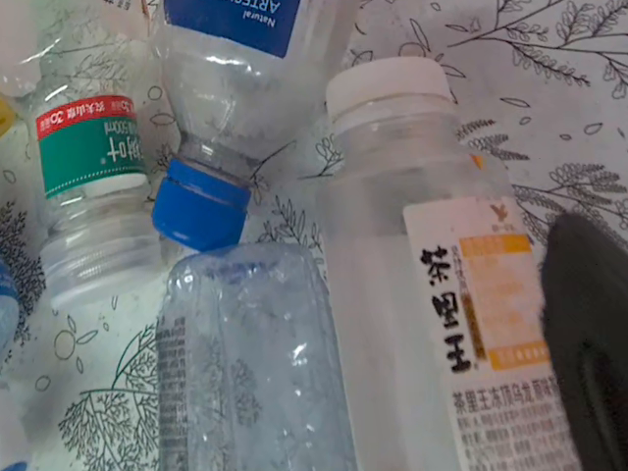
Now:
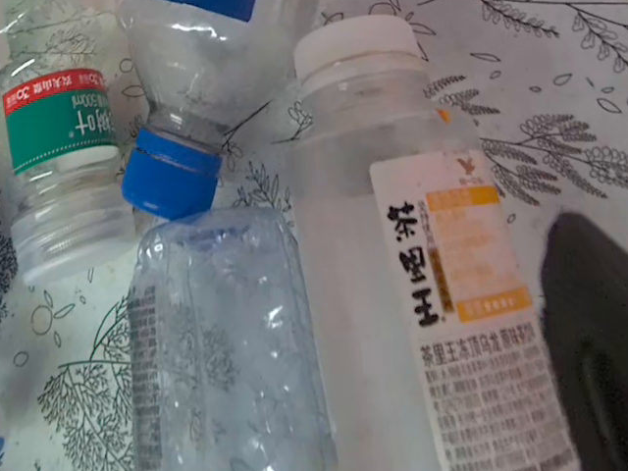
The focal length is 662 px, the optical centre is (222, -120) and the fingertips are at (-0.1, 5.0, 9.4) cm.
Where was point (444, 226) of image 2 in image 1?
[476, 272]
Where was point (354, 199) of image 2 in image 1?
[383, 239]
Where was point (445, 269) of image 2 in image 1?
[477, 315]
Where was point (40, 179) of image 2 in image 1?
[71, 203]
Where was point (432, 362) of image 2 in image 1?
[464, 409]
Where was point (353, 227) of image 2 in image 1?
[382, 267]
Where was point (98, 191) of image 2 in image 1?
[127, 219]
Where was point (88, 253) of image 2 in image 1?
[116, 280]
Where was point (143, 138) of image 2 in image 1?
[174, 168]
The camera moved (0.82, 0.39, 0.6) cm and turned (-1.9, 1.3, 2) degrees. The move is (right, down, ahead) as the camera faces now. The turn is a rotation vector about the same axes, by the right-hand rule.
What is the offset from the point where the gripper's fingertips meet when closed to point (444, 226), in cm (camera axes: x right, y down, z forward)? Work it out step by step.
Match in image 1: (476, 272)
Lens distortion: small
Corrected for the turn = (476, 272) rotated by (1.9, -1.3, -2) degrees = (467, 231)
Disparity in x = 467 - 444 = 23 px
Pixels from centre = 467 - 222 = 245 px
Depth = (focal length * move right - pixels from centre * move ahead) / disparity = (662 * 0.82 - 245 * 0.6) / 23 = (542.84 - 147) / 23 = 395.84 / 23 = 17.2 cm
Right of the camera: about 5.8 cm
Down from the camera: about 8.4 cm
From the fingertips = (right, down, depth) - fingertips = (5.8, 8.4, 17.2) - (-0.1, 5.0, 9.4) = (5.9, 3.4, 7.8) cm
Between the fingers? no
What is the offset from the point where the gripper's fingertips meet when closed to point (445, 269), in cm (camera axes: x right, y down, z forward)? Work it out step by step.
Match in image 1: (477, 315)
Lens distortion: small
Corrected for the turn = (477, 315) rotated by (1.9, -1.3, -2) degrees = (469, 272)
Disparity in x = 469 - 445 = 24 px
Pixels from centre = 469 - 222 = 247 px
Depth = (focal length * move right - pixels from centre * move ahead) / disparity = (662 * 0.82 - 247 * 0.6) / 24 = (542.84 - 148.2) / 24 = 394.64 / 24 = 16.4 cm
Right of the camera: about 5.6 cm
Down from the camera: about 9.0 cm
From the fingertips = (right, down, depth) - fingertips = (5.6, 9.0, 16.4) - (-0.1, 5.0, 9.4) = (5.7, 4.0, 7.0) cm
Between the fingers? no
